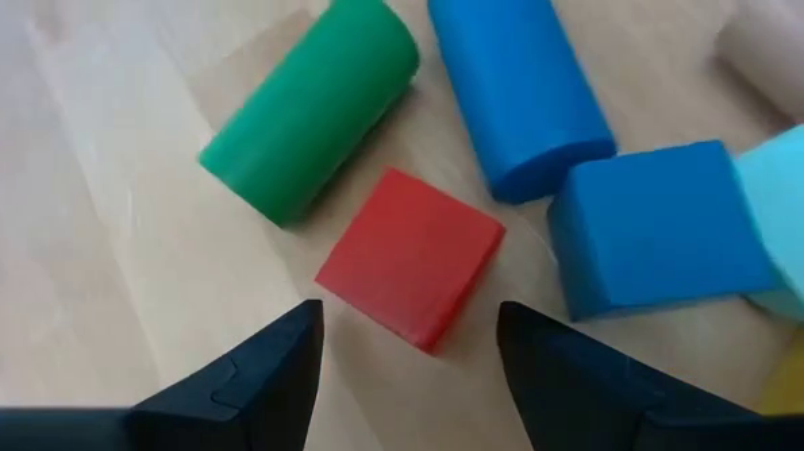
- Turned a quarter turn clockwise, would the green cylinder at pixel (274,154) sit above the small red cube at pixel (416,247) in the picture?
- yes
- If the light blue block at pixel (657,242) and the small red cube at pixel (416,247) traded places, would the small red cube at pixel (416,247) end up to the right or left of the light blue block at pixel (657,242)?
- right
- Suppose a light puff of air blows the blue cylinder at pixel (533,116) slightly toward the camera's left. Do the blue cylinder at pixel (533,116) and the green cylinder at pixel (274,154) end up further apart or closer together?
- closer together
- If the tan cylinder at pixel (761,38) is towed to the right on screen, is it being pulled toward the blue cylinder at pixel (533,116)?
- no
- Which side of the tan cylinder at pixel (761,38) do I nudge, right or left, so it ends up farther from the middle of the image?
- left
